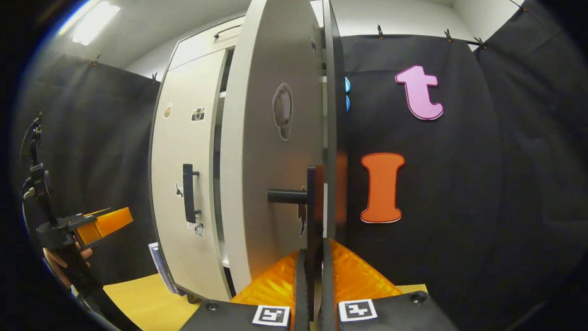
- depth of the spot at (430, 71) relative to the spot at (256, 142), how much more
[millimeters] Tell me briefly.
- by 486 mm
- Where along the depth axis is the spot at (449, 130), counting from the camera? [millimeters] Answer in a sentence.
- It's roughly 595 mm from the lens.
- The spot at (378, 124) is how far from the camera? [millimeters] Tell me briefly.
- About 695 mm.
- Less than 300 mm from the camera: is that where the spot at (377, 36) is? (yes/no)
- No.
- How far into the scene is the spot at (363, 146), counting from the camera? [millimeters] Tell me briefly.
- Estimated at 718 mm.
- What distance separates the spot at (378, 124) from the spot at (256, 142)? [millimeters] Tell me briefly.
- About 683 mm apart.
